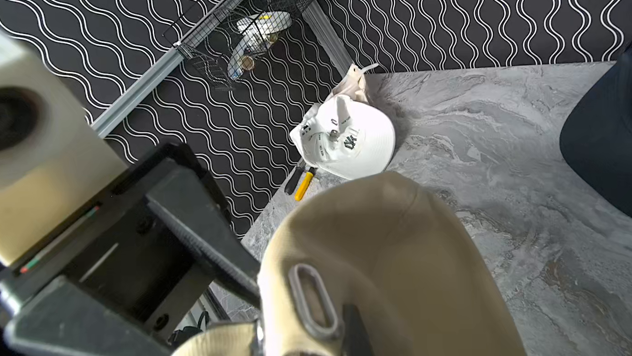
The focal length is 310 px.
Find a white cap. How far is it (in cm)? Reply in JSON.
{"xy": [343, 135], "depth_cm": 76.3}
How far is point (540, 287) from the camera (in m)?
0.383
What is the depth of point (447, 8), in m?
0.668
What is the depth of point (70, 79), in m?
0.582
